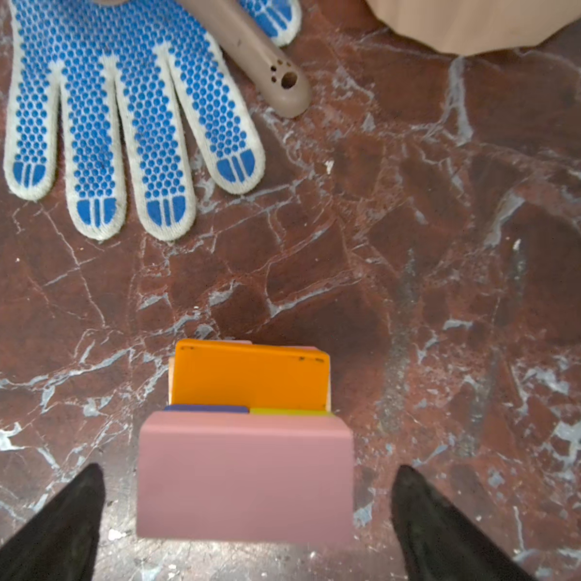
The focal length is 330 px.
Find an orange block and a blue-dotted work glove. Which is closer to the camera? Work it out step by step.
Orange block: pixel (222, 374), depth ≈ 12.3 cm
Blue-dotted work glove: pixel (126, 57), depth ≈ 16.6 cm
Comparison: 12.3 < 16.6
Closer: orange block
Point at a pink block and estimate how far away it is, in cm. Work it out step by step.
Position in the image: (238, 477)
Edges: (137, 474), (352, 481)
Apparent size = sqrt((352 - 137)^2 + (481 - 474)^2) = 215 px
Real size ≈ 6.1 cm
Depth = focal length * real size / apparent size = 330 * 6.1 / 215 = 9.4 cm
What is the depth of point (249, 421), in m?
0.10
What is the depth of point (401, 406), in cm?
16.5
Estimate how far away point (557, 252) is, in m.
0.17
